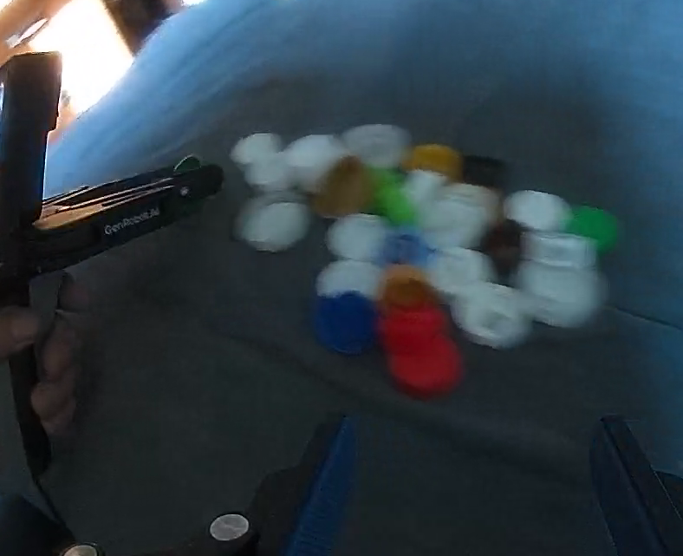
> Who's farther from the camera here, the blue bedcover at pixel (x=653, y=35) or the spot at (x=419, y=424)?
blue bedcover at pixel (x=653, y=35)
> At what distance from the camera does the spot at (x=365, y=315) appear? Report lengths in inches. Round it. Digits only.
10
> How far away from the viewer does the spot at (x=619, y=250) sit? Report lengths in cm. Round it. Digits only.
25
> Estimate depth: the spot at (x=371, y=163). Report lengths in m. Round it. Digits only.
0.32
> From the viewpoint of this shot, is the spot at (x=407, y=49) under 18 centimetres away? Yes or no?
no
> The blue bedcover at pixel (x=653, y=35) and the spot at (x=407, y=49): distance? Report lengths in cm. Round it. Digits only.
21
